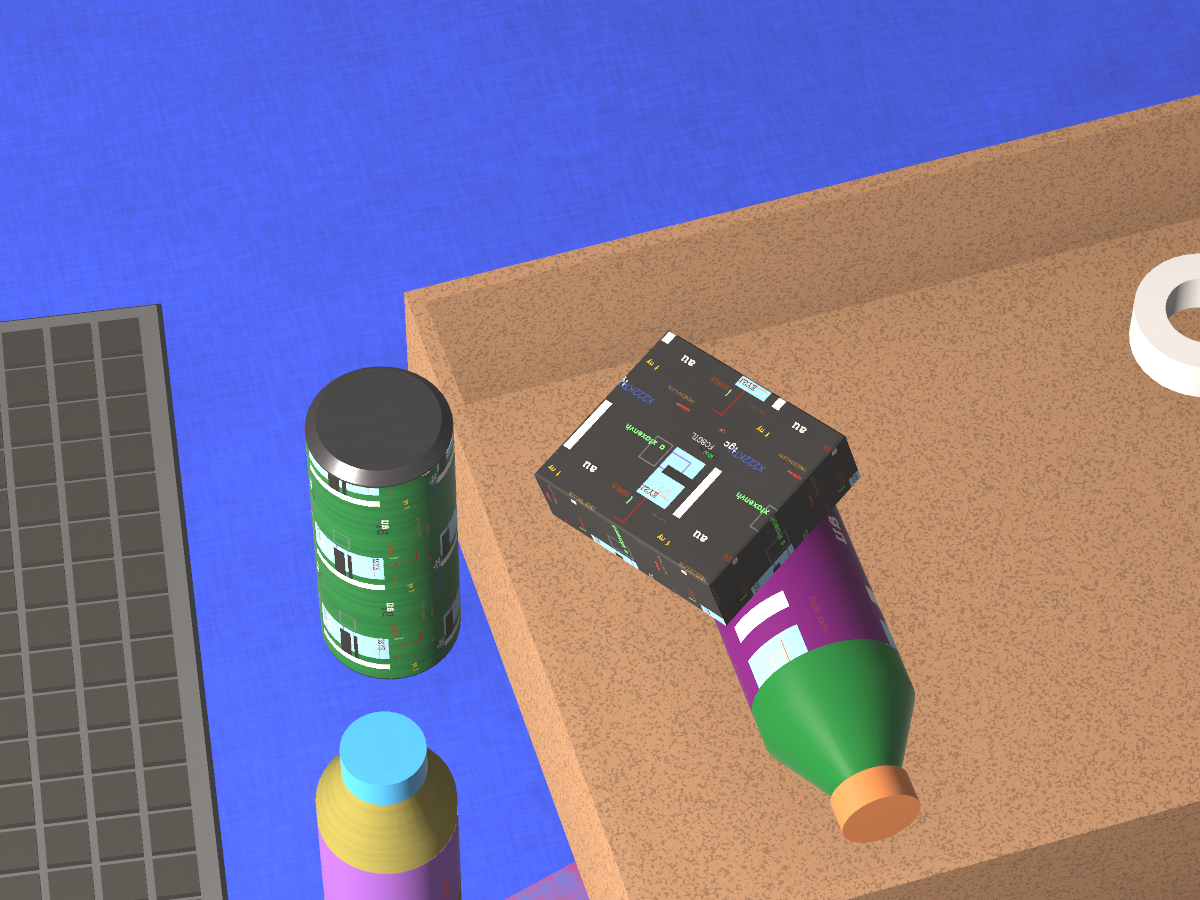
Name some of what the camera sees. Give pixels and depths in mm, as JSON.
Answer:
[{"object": "bottle", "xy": [388, 816], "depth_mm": 1544}]

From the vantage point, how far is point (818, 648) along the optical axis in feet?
5.31

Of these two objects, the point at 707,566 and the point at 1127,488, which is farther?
the point at 1127,488

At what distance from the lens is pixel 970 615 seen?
1.70 metres

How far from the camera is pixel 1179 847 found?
158.8 centimetres

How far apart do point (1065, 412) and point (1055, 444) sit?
16 millimetres

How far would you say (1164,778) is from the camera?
165.4cm

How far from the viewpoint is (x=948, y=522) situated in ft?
5.64

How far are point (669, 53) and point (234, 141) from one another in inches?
7.31

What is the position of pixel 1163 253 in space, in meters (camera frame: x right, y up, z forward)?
(0.227, 0.079, 1.798)

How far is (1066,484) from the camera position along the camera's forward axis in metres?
1.73

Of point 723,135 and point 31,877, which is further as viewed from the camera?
point 723,135

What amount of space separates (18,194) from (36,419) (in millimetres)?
128

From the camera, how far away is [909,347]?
5.806 feet

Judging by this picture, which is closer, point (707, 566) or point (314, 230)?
point (707, 566)

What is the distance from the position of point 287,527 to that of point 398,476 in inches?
6.17

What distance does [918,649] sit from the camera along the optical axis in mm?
1687

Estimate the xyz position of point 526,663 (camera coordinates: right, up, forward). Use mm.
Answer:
(-27, -78, 1631)
